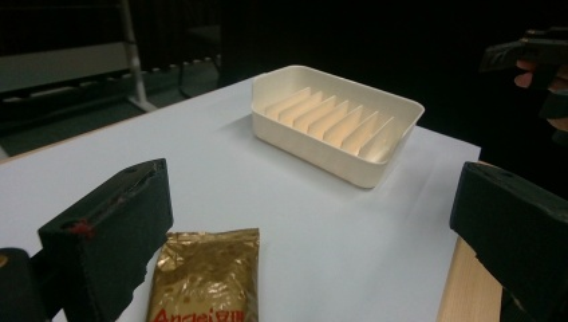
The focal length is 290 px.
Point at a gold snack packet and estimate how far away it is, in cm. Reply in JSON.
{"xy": [205, 273], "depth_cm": 24.3}
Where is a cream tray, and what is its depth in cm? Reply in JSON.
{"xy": [334, 130], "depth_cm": 40.2}
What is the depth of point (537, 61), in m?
0.29
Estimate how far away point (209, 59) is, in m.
2.67
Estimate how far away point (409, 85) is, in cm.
89.2
